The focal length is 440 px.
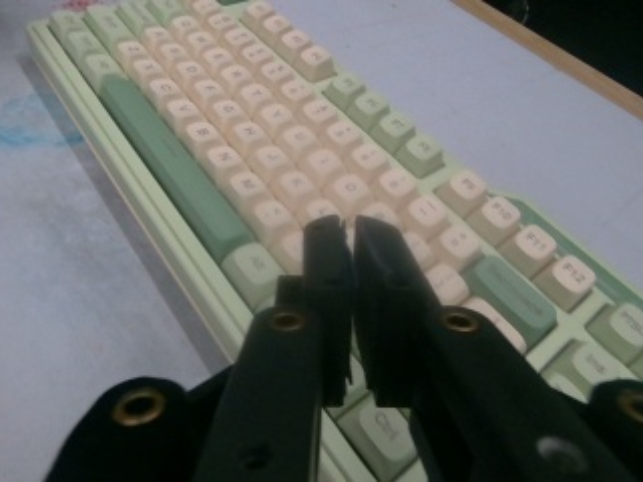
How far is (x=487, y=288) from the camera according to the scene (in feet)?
0.554

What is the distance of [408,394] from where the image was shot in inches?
3.16

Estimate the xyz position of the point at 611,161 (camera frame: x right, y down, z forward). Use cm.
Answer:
(20.4, -5.6, 30.9)

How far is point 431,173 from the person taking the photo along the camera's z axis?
0.695ft

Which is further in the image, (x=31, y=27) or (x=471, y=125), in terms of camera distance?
(x=471, y=125)

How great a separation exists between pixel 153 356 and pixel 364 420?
0.081m

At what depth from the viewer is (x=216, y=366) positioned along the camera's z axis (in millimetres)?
162

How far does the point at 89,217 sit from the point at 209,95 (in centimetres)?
8.2

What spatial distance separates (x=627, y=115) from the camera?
0.356 meters

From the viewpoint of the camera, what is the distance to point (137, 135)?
193mm

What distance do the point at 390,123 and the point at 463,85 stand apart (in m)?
0.153

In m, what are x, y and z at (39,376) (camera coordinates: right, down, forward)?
(-0.097, 0.047, 0.147)

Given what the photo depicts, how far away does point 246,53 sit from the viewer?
0.240 meters

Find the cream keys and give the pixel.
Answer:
(290, 151)

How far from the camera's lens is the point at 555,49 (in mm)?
463

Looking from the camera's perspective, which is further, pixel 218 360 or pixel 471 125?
pixel 471 125

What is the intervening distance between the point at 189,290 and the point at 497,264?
121 mm

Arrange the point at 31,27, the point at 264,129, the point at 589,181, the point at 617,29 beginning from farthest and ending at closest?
the point at 617,29 > the point at 589,181 > the point at 31,27 > the point at 264,129
